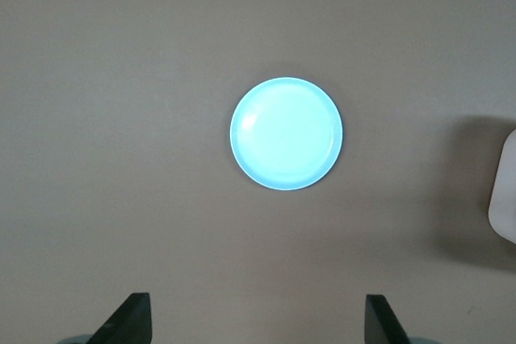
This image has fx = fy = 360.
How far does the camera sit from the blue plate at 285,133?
24.3 inches or so.
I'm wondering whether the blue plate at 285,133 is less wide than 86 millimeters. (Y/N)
N
